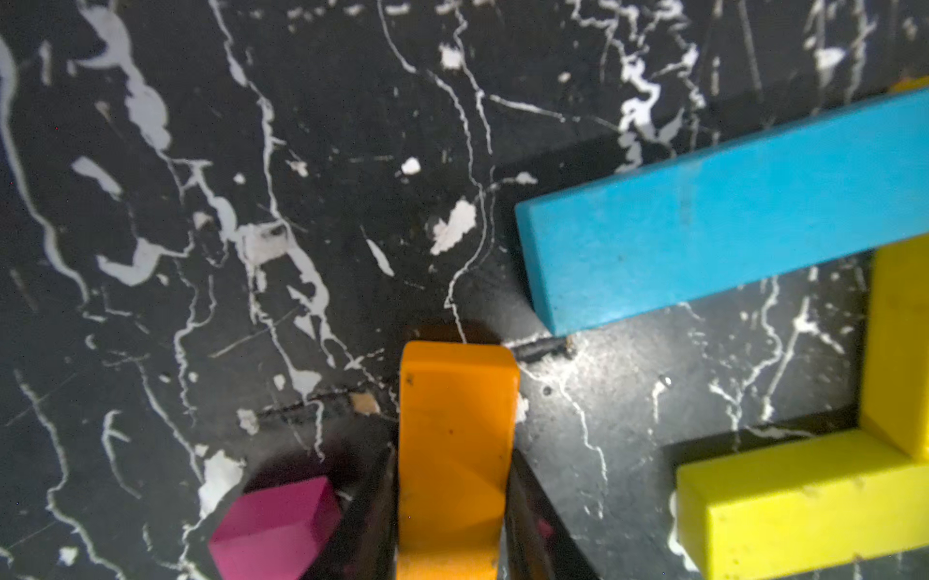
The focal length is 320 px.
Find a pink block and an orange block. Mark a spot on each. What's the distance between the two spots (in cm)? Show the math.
Pink block: pixel (276, 523), depth ~ 8.5 cm
Orange block: pixel (454, 426), depth ~ 7.7 cm
Difference in the image plane ~ 5.4 cm
Depth difference = 8.5 - 7.7 = 0.8 cm
Straight-line distance = sqrt(difference in the image plane**2 + depth difference**2) = sqrt(5.4**2 + 0.8**2) = 5.5 cm
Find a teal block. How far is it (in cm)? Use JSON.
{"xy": [729, 226], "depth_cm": 6.9}
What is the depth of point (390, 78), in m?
0.074
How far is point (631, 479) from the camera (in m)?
0.099
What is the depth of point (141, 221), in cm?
7.9
